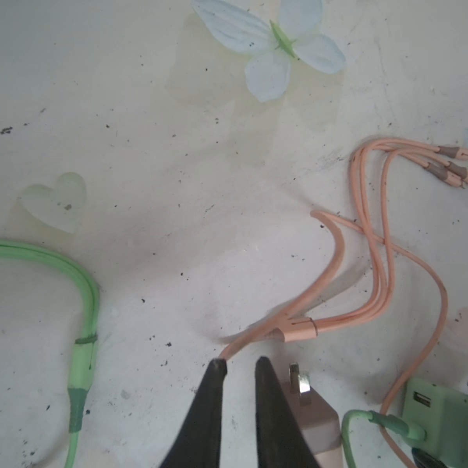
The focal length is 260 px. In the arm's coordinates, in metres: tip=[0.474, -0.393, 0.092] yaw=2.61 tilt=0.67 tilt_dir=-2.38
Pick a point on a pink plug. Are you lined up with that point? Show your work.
Pink plug: pixel (313, 421)
Where the gripper would land if lowered vertically: (212, 334)
Offset right in the picture ≈ 0.047 m
Offset up in the picture ≈ -0.034 m
Picture right, in the arm's axes = (cos(yaw), sin(yaw)) = (cos(2.61), sin(2.61)) = (-0.862, 0.507)
Picture up, in the arm's axes = (-sin(yaw), cos(yaw)) = (-0.507, -0.862)
Move = offset right · picture right + offset up · picture up = 0.047 · (-0.862, 0.507) + (-0.034) · (-0.507, -0.862) = (-0.023, 0.053) m
Goal = tip + move = (0.474, -0.393) + (-0.023, 0.053) = (0.451, -0.340) m
Length of the move = √((-0.023)² + 0.053²) = 0.058 m
Lined up (within 0.02 m)? 0.058 ≥ 0.02, so no
